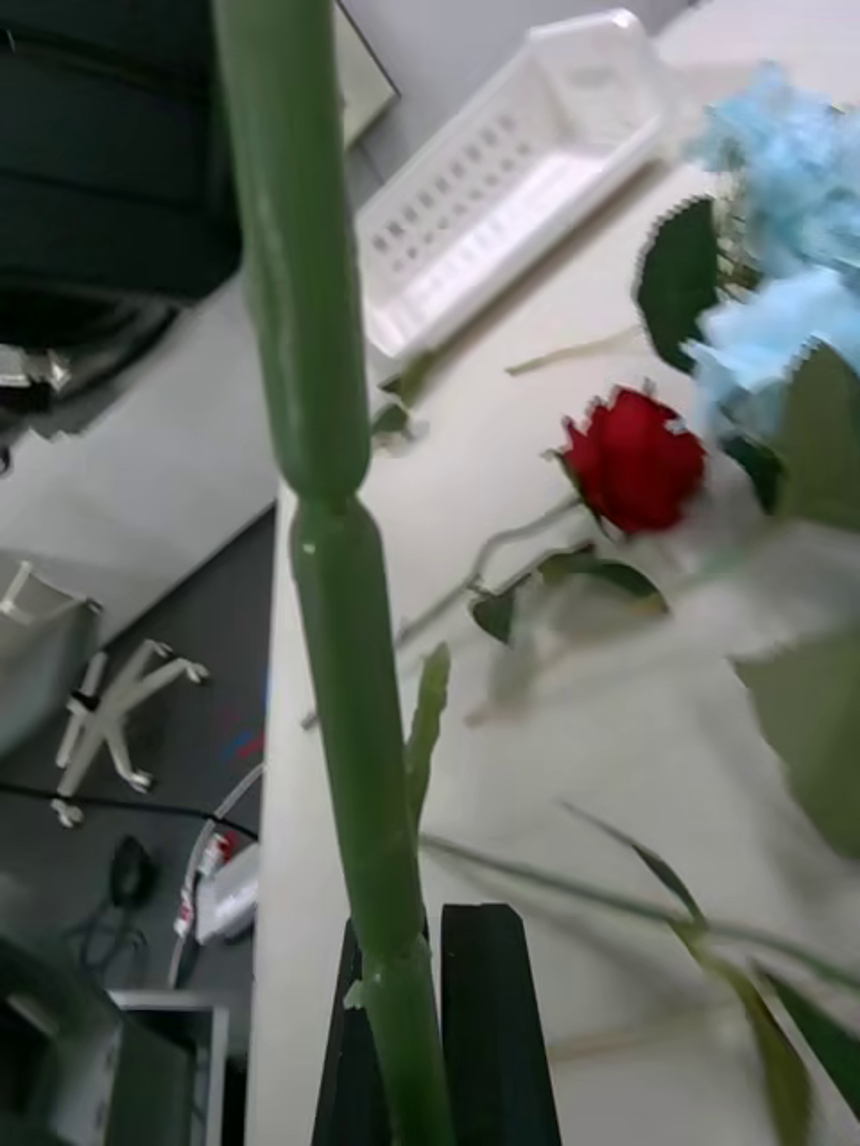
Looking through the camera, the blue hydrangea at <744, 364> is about 29 centimeters away.
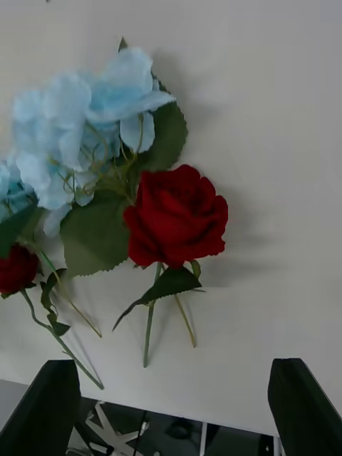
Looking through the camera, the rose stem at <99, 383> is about 50 centimeters away.
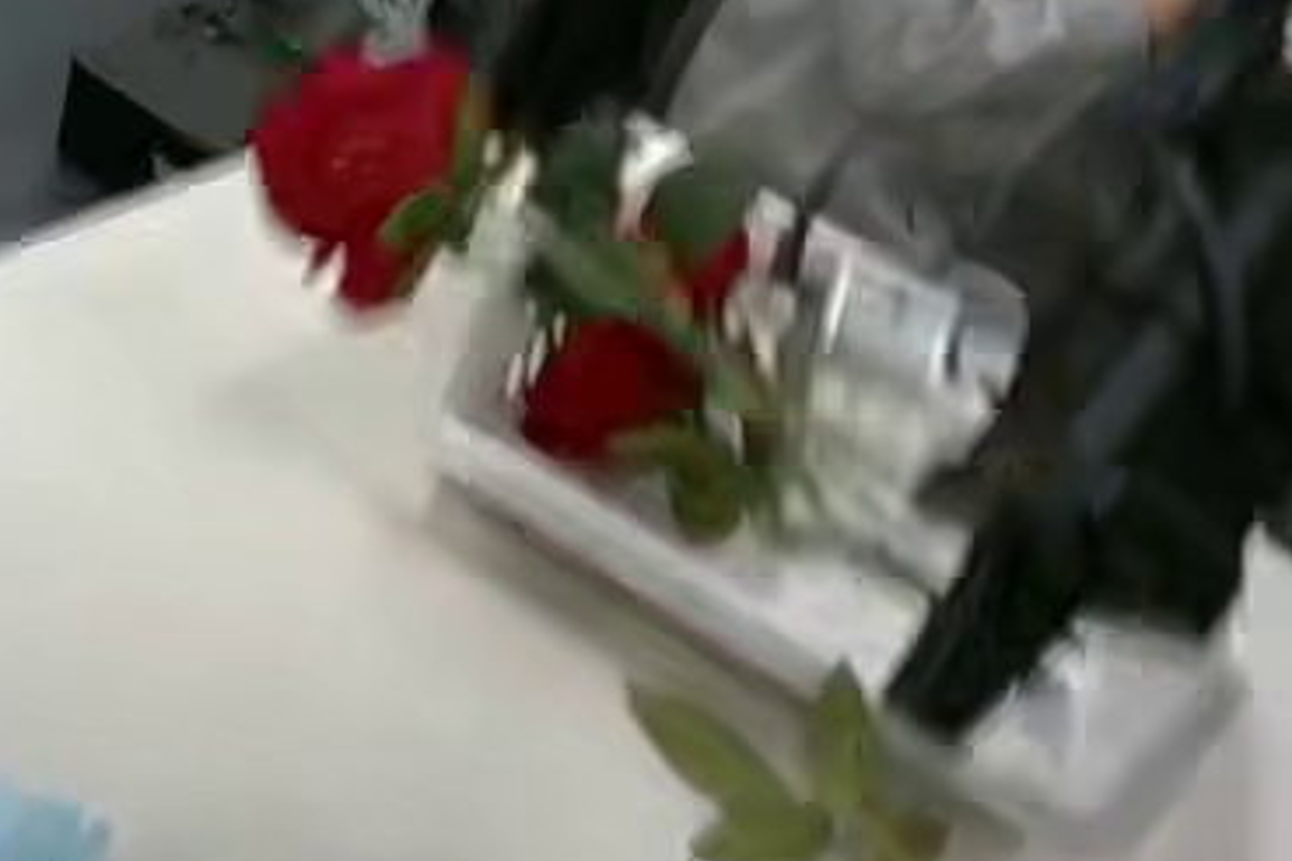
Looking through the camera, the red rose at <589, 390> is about 68 centimeters away.
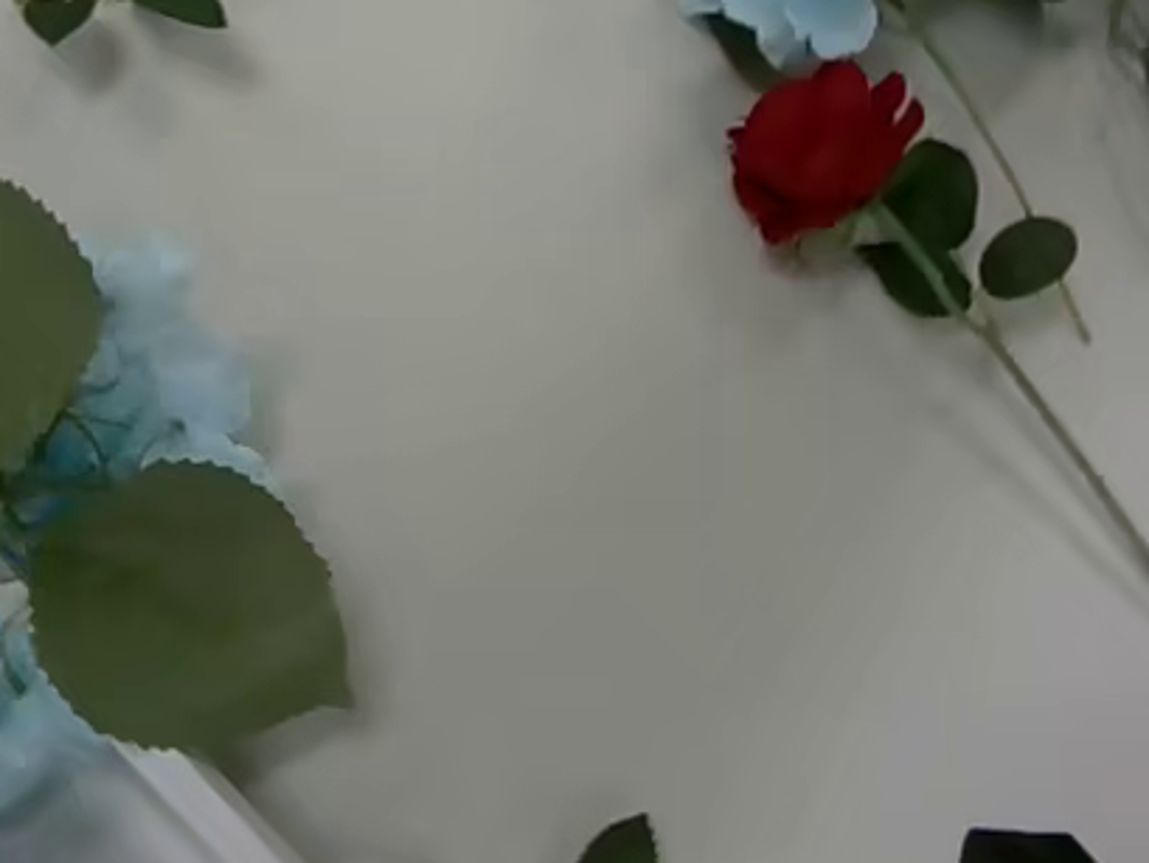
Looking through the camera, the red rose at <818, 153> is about 46 centimeters away.
